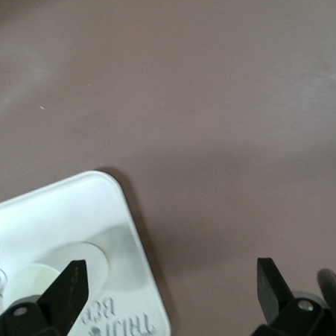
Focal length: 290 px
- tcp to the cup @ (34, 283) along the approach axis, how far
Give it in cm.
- 11.4 centimetres
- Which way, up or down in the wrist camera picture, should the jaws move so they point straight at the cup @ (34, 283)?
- down
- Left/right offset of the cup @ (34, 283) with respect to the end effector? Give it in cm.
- left: 14.5 centimetres
